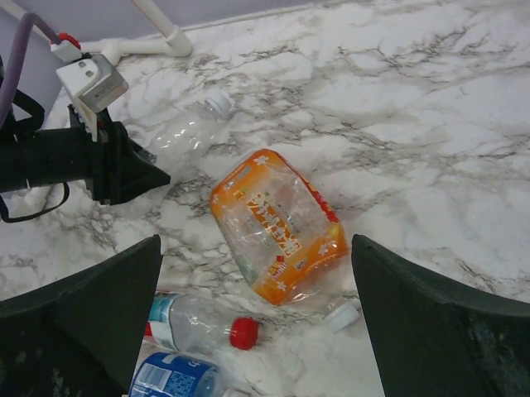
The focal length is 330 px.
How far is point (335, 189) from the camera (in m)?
0.373
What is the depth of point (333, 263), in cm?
30.9
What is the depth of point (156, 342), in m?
0.364
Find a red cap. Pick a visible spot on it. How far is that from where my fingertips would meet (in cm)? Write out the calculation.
Where the fingertips would meet: pixel (254, 243), depth ≈ 14.9 cm
Red cap: pixel (243, 332), depth ≈ 33.3 cm
Forward = object depth - fingertip depth = 33.3 - 14.9 = 18.4 cm
Right of the fingertips ≈ -1.9 cm
Down from the fingertips ≈ 11.7 cm
Distance = √(forward² + right² + down²) = √(18.4² + (-1.9)² + 11.7²) = 21.9 cm
